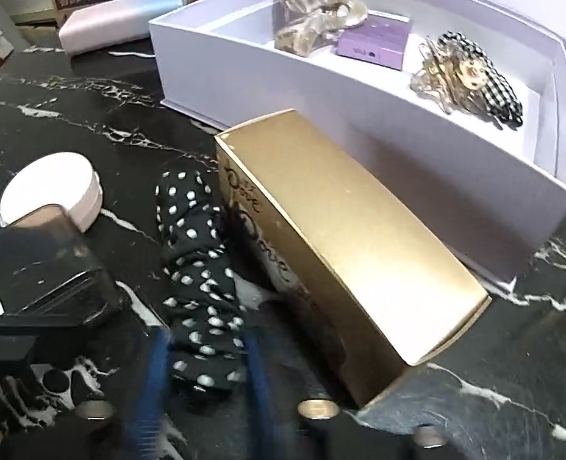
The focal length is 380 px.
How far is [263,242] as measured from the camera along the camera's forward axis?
13.0 centimetres

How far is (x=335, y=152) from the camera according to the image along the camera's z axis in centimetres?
12.8

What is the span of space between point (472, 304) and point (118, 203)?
16.0 cm

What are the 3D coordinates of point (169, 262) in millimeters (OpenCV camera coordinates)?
(-40, 11, 129)

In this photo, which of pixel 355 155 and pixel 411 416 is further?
pixel 355 155

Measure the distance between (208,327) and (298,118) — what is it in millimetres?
83

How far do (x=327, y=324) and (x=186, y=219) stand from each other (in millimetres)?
64

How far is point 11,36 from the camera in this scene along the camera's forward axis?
692 mm

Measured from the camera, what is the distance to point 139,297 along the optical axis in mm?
142

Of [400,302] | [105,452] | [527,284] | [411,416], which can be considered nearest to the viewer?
[105,452]

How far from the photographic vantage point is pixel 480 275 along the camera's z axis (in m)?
0.152

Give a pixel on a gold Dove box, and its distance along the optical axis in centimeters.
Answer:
(342, 249), 10.2 centimeters

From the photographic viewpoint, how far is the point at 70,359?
0.362 feet

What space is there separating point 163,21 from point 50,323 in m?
0.178

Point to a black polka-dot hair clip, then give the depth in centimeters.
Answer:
[199, 285], 12.0 centimeters

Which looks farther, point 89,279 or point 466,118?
point 466,118

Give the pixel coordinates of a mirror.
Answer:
(47,190)

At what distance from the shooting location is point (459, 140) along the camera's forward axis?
12.5 centimetres

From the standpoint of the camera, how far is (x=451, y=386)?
12.3 centimetres

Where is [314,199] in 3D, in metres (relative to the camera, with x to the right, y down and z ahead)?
(0.010, -0.009, 0.113)
